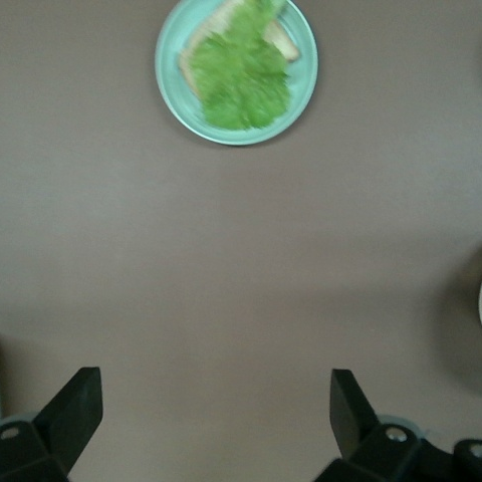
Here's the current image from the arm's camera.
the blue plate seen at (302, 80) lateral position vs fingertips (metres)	right by 0.088
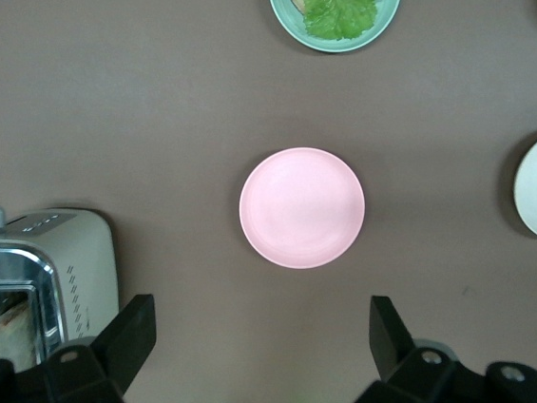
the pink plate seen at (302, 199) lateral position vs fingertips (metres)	right by 0.038
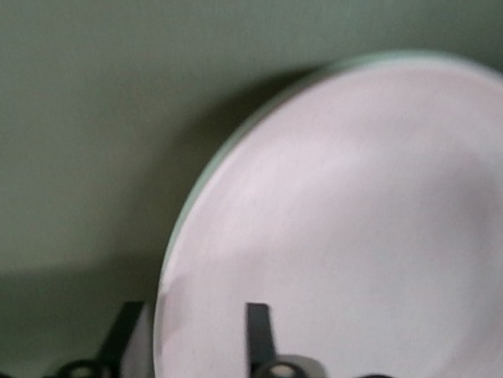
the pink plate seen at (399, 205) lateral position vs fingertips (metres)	right by 0.076
